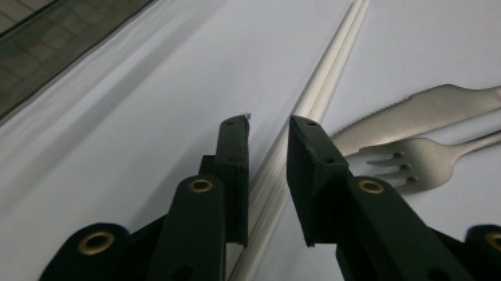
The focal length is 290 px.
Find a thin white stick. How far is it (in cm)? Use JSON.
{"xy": [268, 200], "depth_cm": 10.6}
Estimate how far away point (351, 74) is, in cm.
15.6
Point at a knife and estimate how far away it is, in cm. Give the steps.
Position in the image: (440, 106)
Endpoints: (423, 90), (435, 129)
Apparent span = √((435 - 423)² + (129 - 90)²) = 41 px
Actual span ≈ 2.2 cm
Depth = focal length · actual span / apparent span = 290 · 2.2 / 41 = 15.6 cm
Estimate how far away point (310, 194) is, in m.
0.071
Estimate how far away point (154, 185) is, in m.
0.120
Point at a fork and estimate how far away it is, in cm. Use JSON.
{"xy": [425, 158], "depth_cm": 13.6}
